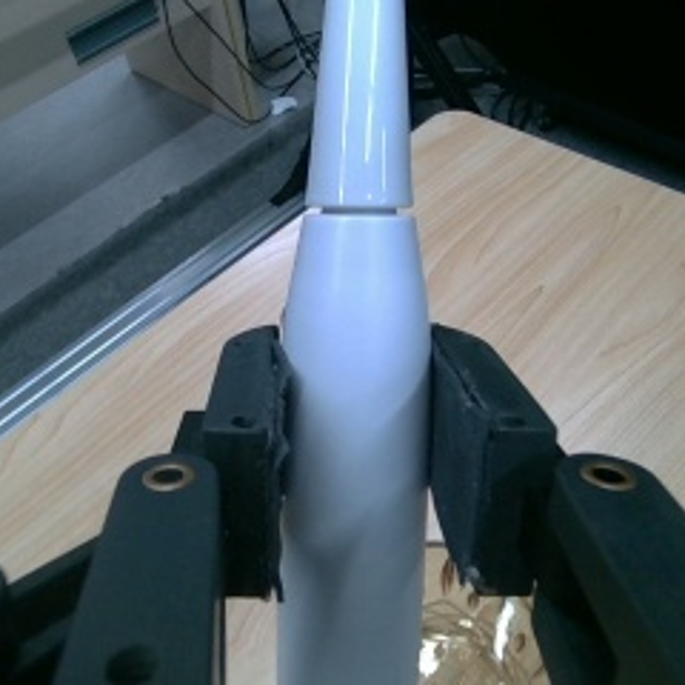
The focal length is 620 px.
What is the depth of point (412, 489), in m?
0.10
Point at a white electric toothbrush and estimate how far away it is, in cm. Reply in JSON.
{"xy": [358, 321], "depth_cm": 9.0}
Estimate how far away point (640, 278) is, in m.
0.40
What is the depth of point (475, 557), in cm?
7.9
